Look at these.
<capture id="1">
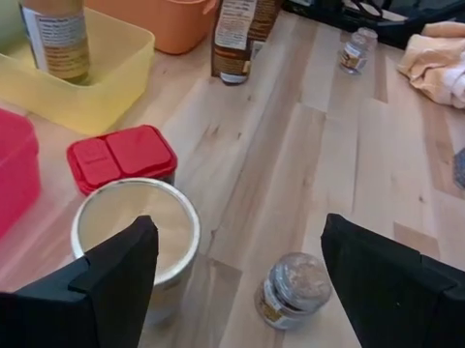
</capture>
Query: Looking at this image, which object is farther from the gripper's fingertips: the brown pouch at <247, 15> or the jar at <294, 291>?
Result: brown pouch
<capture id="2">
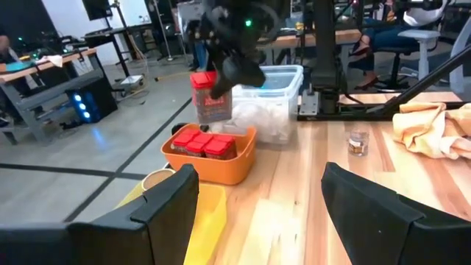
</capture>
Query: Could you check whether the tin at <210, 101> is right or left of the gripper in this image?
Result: left
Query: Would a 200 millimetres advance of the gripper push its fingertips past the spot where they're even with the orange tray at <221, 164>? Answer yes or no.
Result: no
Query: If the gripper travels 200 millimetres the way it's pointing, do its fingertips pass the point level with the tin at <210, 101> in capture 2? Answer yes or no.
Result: no
